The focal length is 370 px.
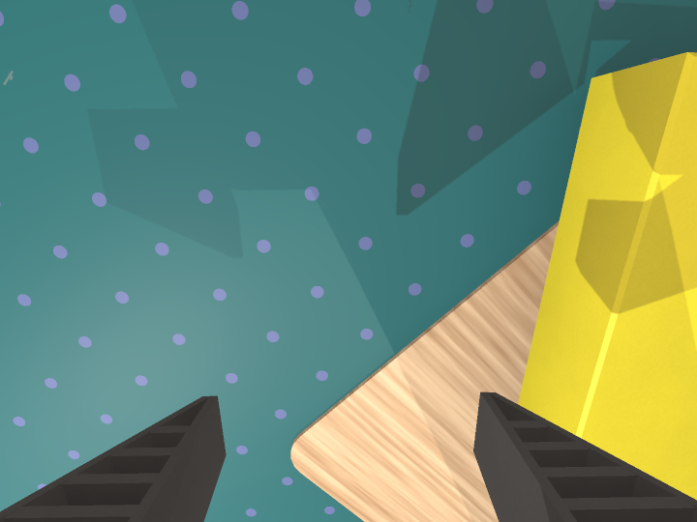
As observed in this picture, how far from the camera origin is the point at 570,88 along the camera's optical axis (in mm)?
127

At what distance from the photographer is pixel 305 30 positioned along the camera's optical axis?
0.121 meters

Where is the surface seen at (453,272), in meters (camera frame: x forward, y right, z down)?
(0.147, 0.042, 0.004)

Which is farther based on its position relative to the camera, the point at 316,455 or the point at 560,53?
the point at 316,455

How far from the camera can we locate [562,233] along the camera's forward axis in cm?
13.5

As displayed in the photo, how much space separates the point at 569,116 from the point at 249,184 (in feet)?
0.386

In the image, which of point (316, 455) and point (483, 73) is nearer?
point (483, 73)

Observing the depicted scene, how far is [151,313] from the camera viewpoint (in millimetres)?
151

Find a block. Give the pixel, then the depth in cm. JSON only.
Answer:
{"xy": [626, 277], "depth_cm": 10.5}

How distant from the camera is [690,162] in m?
0.095

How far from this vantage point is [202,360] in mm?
158

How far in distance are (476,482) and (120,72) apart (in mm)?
228

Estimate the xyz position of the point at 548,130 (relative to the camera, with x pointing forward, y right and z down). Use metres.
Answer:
(0.131, 0.072, -0.047)

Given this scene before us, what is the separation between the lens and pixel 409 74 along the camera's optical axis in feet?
0.411

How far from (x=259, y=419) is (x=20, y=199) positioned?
0.130 metres

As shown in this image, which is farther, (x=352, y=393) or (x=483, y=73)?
(x=352, y=393)

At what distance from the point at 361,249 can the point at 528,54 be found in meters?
0.088

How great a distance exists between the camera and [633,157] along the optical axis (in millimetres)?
103
